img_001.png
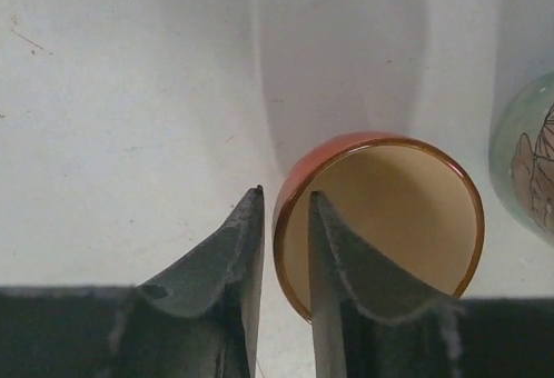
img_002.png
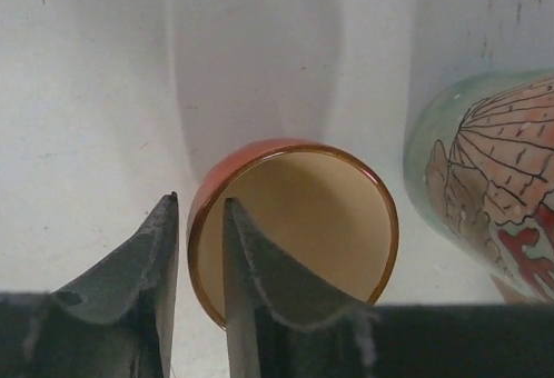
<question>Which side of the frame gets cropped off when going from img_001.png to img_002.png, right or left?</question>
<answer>left</answer>
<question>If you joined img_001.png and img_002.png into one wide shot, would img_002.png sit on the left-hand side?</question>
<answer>no</answer>
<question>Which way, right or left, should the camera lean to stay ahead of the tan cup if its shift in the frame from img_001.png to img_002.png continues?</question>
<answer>left</answer>
